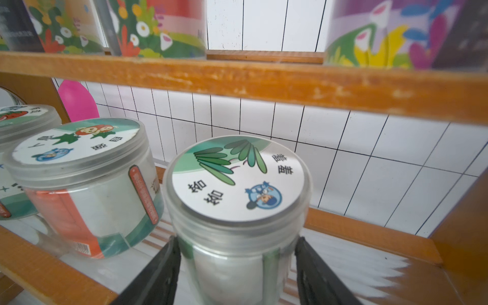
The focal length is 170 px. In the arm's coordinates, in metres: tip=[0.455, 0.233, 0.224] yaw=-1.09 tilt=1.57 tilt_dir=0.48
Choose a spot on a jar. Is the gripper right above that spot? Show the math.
Jar: at (155, 29)
Spot straight below the gripper: (238, 249)
Error right in the picture: about -0.041 m
Error up in the picture: about 0.032 m
Picture right, in the arm's axes = (cos(yaw), sin(yaw)) = (cos(-1.09), sin(-1.09)) = (0.462, -0.887)
Picture up, in the arm's axes = (-sin(yaw), cos(yaw)) = (0.887, 0.462)
Move = error right * picture right + error up * picture up = -0.041 * (0.462, -0.887) + 0.032 * (0.887, 0.462) = (0.009, 0.051) m
Target = tip + move = (0.455, 0.233) + (0.009, 0.051) = (0.464, 0.284) m
Distance to move = sqrt(0.009^2 + 0.051^2) = 0.052 m
Lined up (within 0.02 m)? 0.052 >= 0.02, so no
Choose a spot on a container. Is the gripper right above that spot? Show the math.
Container: at (238, 181)
Spot straight below the gripper: (238, 249)
Error right in the picture: about -0.002 m
Error up in the picture: about 0.014 m
Picture right, in the arm's axes = (cos(yaw), sin(yaw)) = (cos(-1.09), sin(-1.09)) = (0.462, -0.887)
Picture up, in the arm's axes = (-sin(yaw), cos(yaw)) = (0.887, 0.462)
Move = error right * picture right + error up * picture up = -0.002 * (0.462, -0.887) + 0.014 * (0.887, 0.462) = (0.011, 0.008) m
Target = tip + move = (0.455, 0.233) + (0.011, 0.008) = (0.466, 0.241) m
Distance to move = sqrt(0.011^2 + 0.008^2) = 0.014 m
Lined up (within 0.02 m)? 0.014 < 0.02, so yes
